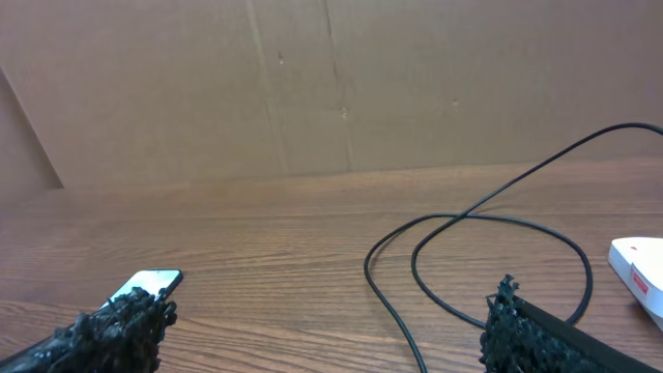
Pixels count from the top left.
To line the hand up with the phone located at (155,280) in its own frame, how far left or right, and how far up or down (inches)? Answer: 8.9 in left and 8.7 in down.
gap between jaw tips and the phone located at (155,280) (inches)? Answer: 16.3 in.
